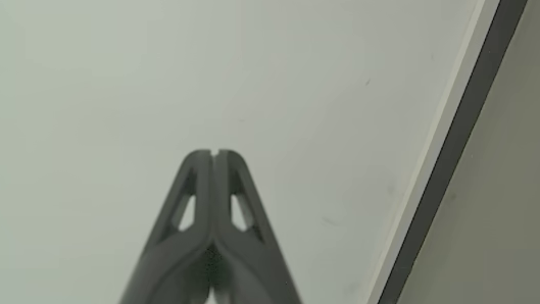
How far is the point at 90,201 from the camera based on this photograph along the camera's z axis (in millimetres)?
821

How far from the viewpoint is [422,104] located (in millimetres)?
809

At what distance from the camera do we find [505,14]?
2.410 feet

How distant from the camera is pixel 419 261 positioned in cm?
99.6

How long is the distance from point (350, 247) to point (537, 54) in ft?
1.502

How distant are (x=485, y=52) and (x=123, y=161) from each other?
57.6 centimetres

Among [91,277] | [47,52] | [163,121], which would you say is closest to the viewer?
[47,52]

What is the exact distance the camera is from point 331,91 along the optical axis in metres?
0.771

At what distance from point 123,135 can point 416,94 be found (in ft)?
1.509

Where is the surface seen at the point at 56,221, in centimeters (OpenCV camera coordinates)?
(-37.0, 12.1, 83.5)

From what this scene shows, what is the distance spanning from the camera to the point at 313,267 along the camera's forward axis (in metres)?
0.988

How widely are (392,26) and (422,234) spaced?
0.422m

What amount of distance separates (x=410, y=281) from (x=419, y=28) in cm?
52.5

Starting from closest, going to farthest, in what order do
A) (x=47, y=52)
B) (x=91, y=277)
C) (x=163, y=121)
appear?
1. (x=47, y=52)
2. (x=163, y=121)
3. (x=91, y=277)

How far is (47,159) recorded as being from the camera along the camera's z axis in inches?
30.07

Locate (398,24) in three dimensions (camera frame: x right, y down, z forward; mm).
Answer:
(180, -181, 725)

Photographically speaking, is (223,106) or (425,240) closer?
(223,106)

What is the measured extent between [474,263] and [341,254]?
0.775 feet

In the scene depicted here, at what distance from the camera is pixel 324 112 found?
791 millimetres

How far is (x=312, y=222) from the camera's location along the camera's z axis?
3.013ft

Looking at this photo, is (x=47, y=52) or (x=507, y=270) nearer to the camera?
(x=47, y=52)

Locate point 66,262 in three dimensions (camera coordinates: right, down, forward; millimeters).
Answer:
(-374, 203, 891)
